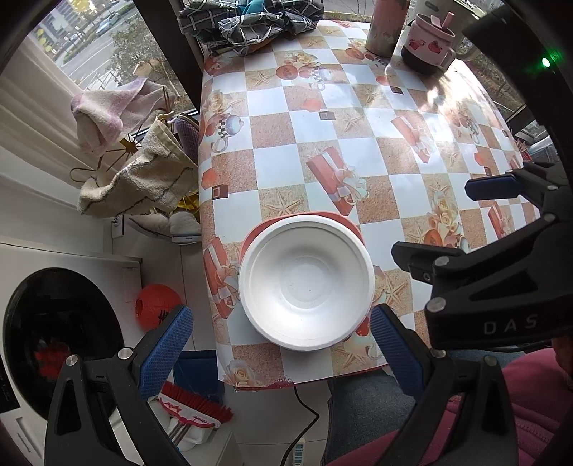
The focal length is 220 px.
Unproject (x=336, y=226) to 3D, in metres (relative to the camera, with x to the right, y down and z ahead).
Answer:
(0.051, -0.016, 0.197)

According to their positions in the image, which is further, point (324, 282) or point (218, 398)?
point (218, 398)

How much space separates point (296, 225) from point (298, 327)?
0.331 ft

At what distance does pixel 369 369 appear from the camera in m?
0.231

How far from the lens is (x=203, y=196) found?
0.912ft

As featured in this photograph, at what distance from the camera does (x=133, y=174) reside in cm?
31.0

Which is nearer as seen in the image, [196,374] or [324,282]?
[324,282]

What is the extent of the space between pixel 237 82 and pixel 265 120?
0.109 m

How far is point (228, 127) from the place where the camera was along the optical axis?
0.921 ft

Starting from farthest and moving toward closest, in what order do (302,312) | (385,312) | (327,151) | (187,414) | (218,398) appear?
1. (218,398)
2. (187,414)
3. (327,151)
4. (302,312)
5. (385,312)

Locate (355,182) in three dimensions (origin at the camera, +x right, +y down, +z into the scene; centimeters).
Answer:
(9.6, -8.0, 26.6)

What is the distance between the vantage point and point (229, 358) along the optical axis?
0.244m

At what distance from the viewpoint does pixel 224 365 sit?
0.249 metres

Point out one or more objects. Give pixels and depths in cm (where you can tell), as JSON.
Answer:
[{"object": "red plate", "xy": [343, 220]}, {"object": "window", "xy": [107, 53]}, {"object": "white bowl", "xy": [306, 283], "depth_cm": 23.2}, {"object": "table", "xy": [357, 117], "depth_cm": 28.0}]

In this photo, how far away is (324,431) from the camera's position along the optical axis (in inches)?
25.96

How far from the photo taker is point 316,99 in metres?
0.288

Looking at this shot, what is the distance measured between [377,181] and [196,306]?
28.80 inches

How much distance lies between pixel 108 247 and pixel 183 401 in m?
0.719
